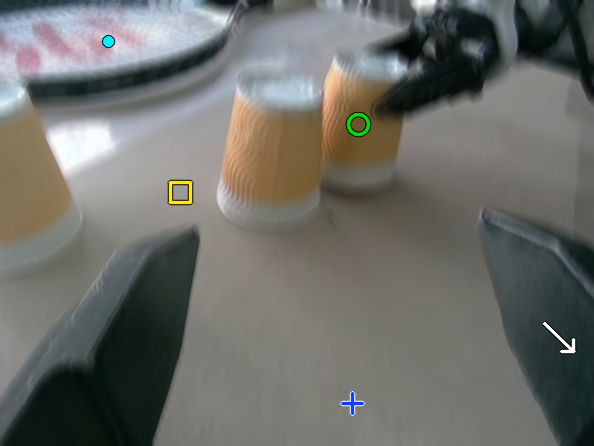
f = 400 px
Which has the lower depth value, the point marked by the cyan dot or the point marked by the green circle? point marked by the green circle
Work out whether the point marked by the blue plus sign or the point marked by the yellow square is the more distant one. point marked by the yellow square
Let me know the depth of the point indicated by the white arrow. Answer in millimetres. 67
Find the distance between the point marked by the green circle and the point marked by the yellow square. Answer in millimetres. 134
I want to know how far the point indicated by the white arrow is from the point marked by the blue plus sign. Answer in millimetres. 130
